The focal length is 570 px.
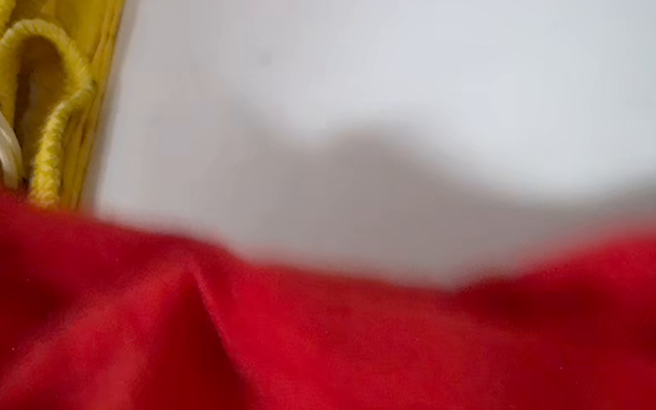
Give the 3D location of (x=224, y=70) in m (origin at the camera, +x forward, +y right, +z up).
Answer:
(0.184, -0.032, 0.037)

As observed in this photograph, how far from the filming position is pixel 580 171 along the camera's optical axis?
0.090 m

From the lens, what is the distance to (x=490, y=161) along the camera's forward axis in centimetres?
10.3

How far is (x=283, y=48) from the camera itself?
162 millimetres

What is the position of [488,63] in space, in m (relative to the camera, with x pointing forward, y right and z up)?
(0.110, 0.029, 0.023)

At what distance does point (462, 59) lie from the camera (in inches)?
4.53

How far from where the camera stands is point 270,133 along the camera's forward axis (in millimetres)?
154

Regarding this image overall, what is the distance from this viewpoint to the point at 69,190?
0.778ft

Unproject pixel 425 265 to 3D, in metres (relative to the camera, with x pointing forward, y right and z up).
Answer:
(0.105, 0.018, -0.011)

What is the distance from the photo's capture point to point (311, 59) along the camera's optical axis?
0.152 meters

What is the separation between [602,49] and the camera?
0.095m

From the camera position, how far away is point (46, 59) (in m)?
0.249
